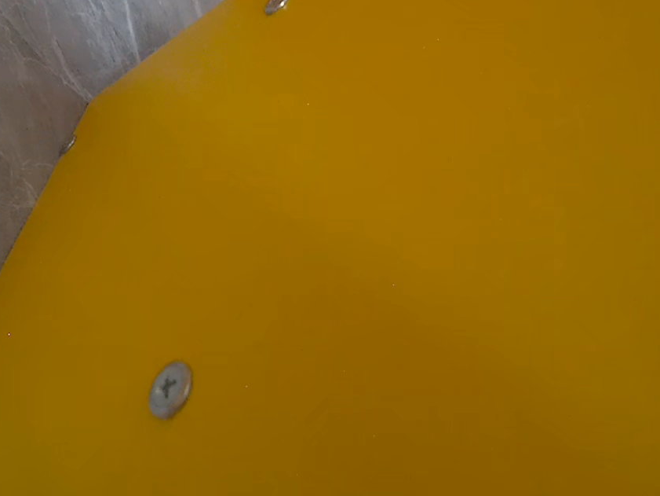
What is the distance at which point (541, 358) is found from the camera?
0.247ft

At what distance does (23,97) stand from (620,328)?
9.91 inches

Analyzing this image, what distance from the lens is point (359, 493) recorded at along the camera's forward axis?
7.7 cm

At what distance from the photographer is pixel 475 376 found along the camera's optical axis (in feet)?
0.256

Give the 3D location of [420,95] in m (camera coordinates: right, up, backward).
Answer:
(0.017, 0.029, -0.113)

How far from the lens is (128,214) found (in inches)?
6.25

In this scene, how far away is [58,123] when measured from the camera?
0.244 meters

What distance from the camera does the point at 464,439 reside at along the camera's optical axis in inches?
2.94

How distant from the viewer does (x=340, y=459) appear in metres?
0.081

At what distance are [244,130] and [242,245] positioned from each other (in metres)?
0.041

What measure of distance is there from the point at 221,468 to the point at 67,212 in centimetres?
14.1

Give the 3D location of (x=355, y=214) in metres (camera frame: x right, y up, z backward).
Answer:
(0.004, 0.006, -0.105)

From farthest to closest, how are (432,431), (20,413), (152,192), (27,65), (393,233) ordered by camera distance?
1. (27,65)
2. (152,192)
3. (20,413)
4. (393,233)
5. (432,431)

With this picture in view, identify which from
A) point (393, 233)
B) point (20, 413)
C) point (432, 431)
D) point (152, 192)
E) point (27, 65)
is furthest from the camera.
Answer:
point (27, 65)

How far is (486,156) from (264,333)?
4.8 cm

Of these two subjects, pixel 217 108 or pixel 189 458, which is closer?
pixel 189 458

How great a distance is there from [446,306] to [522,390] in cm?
1.5

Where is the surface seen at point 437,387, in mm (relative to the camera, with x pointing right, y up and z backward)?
(14, -18, -80)

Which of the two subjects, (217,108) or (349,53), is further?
(217,108)

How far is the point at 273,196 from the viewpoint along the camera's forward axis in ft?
0.400

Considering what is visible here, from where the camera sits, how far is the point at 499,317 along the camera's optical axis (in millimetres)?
81

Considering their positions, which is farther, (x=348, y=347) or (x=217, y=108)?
(x=217, y=108)

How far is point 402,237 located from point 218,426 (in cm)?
4.5
